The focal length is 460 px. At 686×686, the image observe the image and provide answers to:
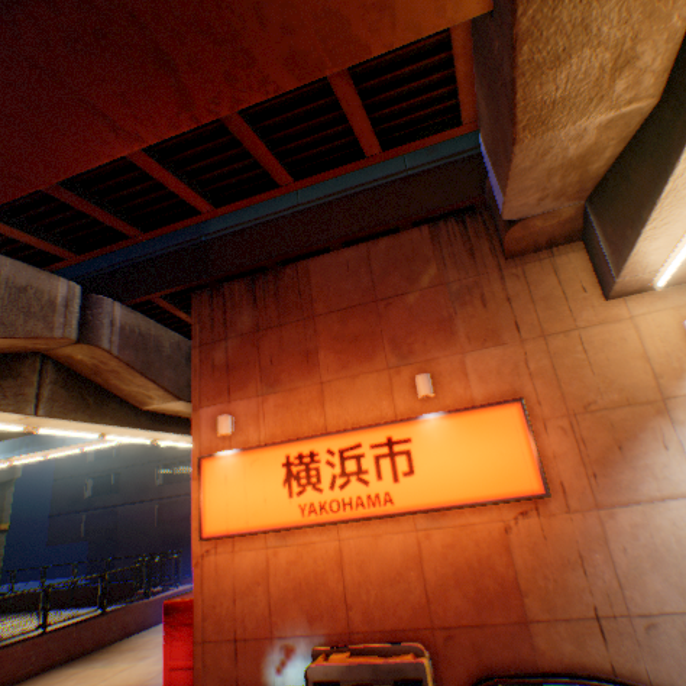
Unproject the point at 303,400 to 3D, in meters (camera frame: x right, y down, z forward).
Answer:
(-0.85, 1.18, 10.00)

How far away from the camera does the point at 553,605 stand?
770cm

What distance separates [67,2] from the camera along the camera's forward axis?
3738mm

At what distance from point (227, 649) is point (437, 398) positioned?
6162 mm

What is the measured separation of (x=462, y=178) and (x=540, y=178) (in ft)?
13.5

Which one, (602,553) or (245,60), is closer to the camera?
(245,60)

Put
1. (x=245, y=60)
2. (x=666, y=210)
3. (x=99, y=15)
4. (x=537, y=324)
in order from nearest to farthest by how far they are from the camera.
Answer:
(x=99, y=15) → (x=245, y=60) → (x=666, y=210) → (x=537, y=324)

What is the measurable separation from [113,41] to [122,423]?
37.8ft

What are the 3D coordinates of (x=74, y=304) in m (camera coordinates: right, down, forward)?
(-6.36, -0.95, 10.91)

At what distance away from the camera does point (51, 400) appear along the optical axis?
11.5 m

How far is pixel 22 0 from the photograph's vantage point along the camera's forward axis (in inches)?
145

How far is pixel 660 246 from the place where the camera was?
657 centimetres

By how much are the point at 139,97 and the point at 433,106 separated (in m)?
4.92

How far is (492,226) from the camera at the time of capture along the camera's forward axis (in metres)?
9.58

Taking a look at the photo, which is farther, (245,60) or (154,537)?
(154,537)

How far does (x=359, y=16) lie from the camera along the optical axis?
165 inches

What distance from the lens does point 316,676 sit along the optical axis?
7966 mm

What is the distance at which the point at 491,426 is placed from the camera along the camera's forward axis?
8461mm

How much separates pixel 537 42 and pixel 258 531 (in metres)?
9.03

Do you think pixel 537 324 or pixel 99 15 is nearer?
pixel 99 15

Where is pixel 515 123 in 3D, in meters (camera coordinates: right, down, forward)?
(1.81, -2.30, 4.67)

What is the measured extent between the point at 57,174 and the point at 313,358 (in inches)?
233

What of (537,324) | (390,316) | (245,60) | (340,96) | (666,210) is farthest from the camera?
(390,316)
